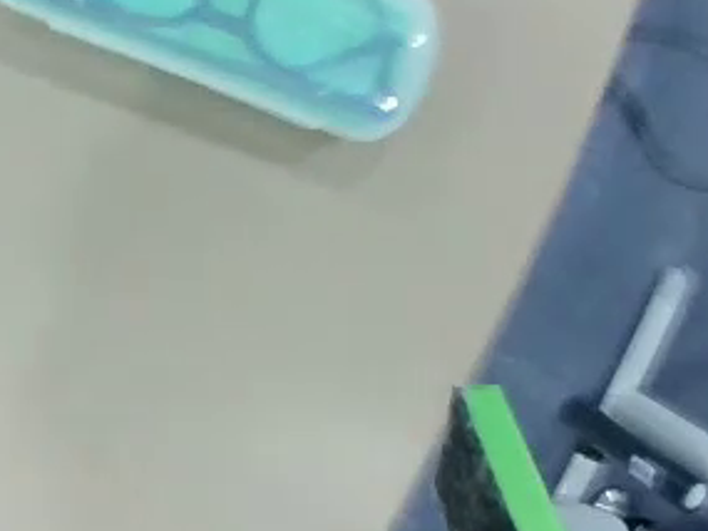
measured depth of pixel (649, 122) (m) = 1.574
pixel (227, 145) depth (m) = 0.327
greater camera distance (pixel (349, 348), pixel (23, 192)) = pixel (349, 348)
